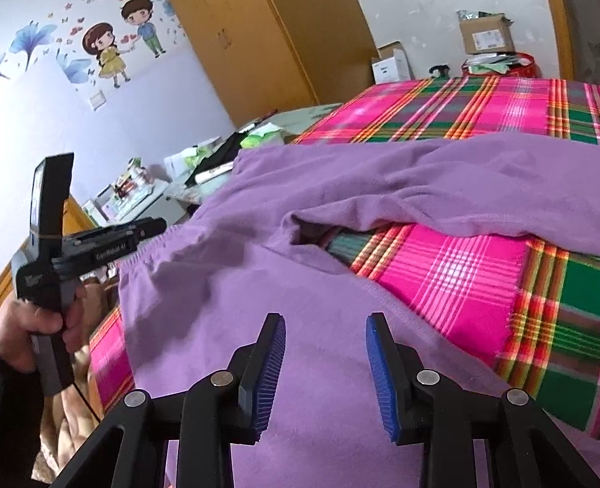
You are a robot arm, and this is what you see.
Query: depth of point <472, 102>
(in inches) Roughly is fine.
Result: 15 in
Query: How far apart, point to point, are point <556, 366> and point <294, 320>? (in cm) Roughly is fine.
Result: 18 cm
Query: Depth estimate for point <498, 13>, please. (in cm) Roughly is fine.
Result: 75 cm
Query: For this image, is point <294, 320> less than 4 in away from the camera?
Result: no
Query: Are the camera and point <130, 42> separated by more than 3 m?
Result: no
